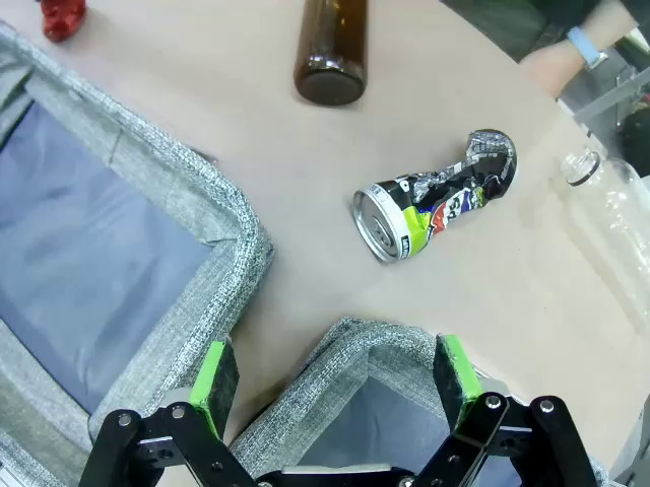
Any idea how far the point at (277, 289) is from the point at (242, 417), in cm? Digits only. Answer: 9.7
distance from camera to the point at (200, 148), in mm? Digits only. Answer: 262
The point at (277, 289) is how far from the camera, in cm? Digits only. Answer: 25.8
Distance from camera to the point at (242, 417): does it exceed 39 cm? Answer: No
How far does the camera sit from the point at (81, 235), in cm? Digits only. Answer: 23.2
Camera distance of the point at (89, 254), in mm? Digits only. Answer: 232
